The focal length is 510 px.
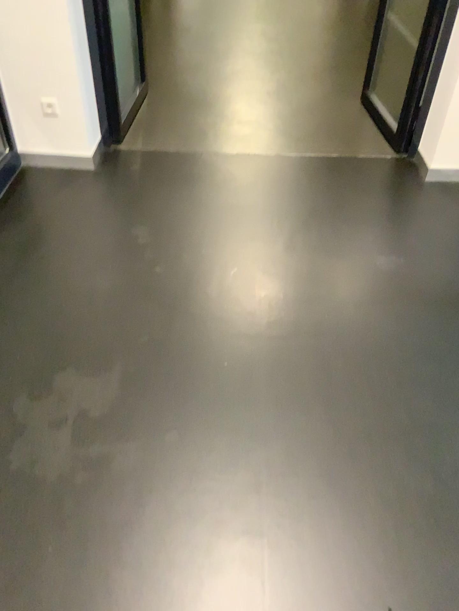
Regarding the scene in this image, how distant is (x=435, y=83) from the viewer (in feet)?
9.18

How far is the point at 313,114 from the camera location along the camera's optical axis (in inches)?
145

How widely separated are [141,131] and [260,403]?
2.37m

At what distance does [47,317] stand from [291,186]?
1547 millimetres

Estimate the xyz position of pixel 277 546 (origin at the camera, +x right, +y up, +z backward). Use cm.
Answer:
(13, -66, -137)

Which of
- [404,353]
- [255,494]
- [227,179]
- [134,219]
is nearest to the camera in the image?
[255,494]

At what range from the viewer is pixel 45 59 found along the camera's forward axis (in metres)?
2.57

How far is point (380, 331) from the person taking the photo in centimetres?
201

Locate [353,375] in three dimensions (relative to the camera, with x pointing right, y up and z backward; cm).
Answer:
(45, -26, -184)

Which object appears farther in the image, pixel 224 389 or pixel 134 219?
pixel 134 219

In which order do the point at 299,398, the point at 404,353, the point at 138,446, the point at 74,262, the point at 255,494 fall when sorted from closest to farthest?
1. the point at 255,494
2. the point at 138,446
3. the point at 299,398
4. the point at 404,353
5. the point at 74,262

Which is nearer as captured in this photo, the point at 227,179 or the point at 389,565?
the point at 389,565

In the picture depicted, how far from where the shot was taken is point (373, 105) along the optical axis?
12.4 ft

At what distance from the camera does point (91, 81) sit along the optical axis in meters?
2.73

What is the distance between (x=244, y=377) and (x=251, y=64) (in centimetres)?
346

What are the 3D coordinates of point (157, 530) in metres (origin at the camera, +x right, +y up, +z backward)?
(-0.20, -0.62, -1.39)

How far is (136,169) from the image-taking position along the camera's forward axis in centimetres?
299

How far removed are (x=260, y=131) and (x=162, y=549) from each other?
2811 mm

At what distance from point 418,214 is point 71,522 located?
2.19 m

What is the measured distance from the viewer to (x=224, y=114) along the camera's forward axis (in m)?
3.63

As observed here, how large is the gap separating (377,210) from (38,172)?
1896mm

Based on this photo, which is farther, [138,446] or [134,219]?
[134,219]

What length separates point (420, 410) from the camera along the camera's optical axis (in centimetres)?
173
